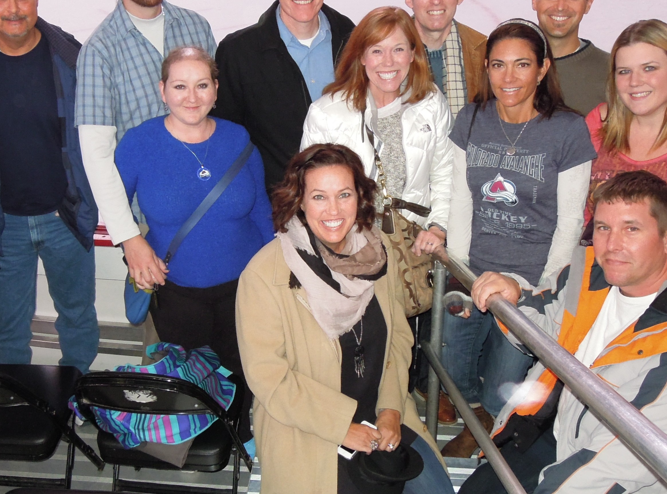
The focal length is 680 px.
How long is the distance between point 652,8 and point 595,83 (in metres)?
5.55

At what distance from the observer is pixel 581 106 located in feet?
7.44

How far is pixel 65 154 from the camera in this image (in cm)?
231

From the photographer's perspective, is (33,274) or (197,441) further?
(33,274)

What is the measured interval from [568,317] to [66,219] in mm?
1700

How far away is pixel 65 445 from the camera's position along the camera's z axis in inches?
100

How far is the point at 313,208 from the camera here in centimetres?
179

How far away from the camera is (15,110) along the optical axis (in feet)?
7.28

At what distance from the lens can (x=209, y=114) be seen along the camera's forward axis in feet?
7.20

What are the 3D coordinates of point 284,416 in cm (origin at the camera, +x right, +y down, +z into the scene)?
(-13, 44, 180)

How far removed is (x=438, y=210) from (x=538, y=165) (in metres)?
0.34

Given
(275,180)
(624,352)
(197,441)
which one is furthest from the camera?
(275,180)

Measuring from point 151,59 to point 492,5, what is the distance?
5.75 m

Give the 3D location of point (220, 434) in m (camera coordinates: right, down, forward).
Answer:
(-0.33, 0.53, 1.96)

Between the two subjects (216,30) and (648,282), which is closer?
(648,282)

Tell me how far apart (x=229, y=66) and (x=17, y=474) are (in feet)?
5.23

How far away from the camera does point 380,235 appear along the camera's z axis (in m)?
1.95

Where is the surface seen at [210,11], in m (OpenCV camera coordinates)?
(-1.29, -2.47, 6.90)

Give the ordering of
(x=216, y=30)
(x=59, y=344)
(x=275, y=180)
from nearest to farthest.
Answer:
(x=275, y=180)
(x=59, y=344)
(x=216, y=30)

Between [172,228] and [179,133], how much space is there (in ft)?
0.97

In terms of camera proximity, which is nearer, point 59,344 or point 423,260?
point 423,260

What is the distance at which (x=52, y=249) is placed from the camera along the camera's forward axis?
2447 millimetres

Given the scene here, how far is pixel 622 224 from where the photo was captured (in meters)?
1.60
